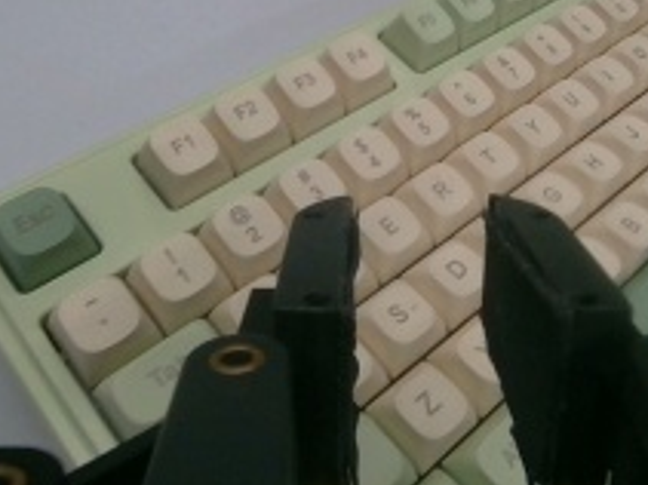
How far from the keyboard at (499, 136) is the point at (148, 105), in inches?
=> Around 4.5 in
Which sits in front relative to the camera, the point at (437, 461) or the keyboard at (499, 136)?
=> The point at (437, 461)
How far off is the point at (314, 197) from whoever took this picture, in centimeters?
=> Around 16.2 cm
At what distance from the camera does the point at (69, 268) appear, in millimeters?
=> Around 152 mm
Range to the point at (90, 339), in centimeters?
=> Around 13.8 cm
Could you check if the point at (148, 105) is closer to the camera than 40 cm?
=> Yes
